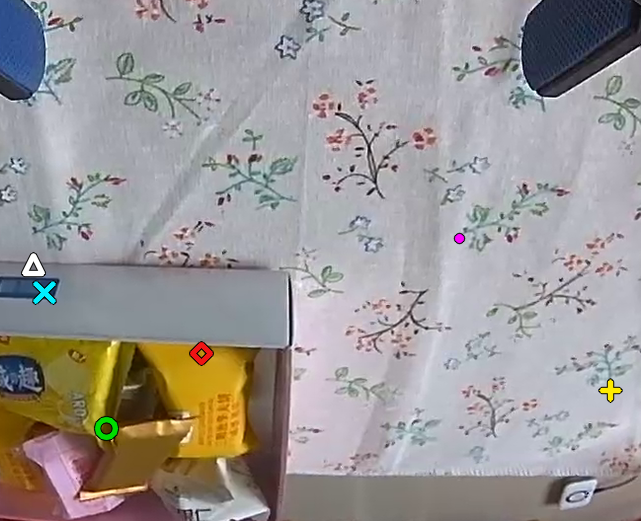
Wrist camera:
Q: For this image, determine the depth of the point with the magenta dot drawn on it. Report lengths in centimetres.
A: 34.5
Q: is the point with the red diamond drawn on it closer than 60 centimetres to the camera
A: yep
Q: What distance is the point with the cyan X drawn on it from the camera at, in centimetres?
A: 32.3
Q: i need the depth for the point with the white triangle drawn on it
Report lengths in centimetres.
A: 33.5
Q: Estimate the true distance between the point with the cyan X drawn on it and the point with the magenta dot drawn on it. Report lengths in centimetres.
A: 19.5
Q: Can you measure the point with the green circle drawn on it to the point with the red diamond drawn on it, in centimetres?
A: 5.7
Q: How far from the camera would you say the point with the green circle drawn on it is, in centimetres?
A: 32.5
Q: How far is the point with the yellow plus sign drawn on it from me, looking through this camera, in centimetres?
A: 43.8
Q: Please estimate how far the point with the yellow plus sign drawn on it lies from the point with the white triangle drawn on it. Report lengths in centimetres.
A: 34.7
